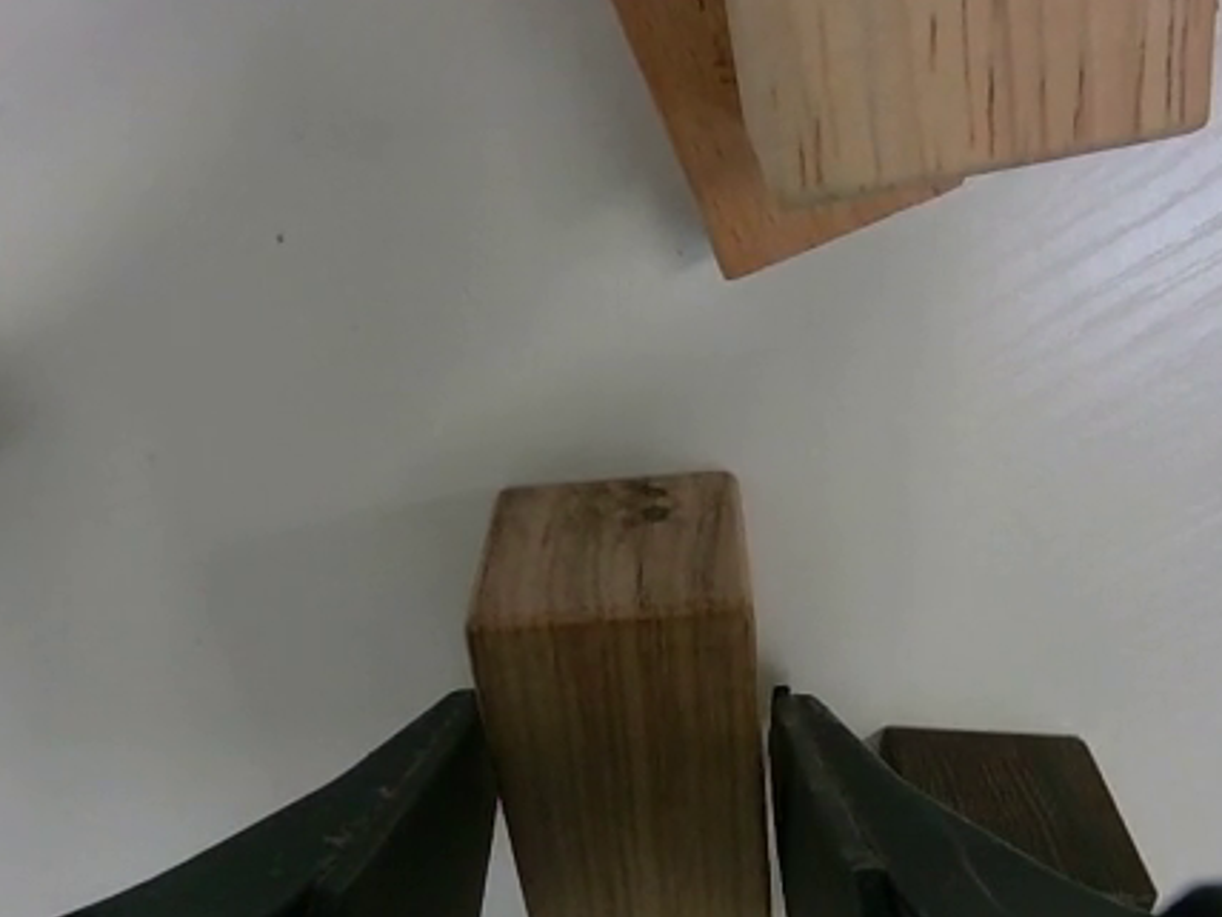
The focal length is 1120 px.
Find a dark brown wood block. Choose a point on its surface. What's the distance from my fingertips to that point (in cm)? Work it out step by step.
Where the fingertips would meet: at (628, 715), depth ≈ 14.9 cm
Dark brown wood block: at (615, 629), depth ≈ 11.6 cm
Ahead = object depth - fingertip depth = 11.6 - 14.9 = -3.3 cm
Right of the fingertips ≈ 0.0 cm
Down from the fingertips ≈ -1.3 cm
Straight-line distance = √(ahead² + right² + down²) = √((-3.3)² + 0.0² + (-1.3)²) = 3.5 cm
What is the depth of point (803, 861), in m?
0.118
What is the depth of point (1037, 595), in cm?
14.5
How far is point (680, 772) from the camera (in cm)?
12.7
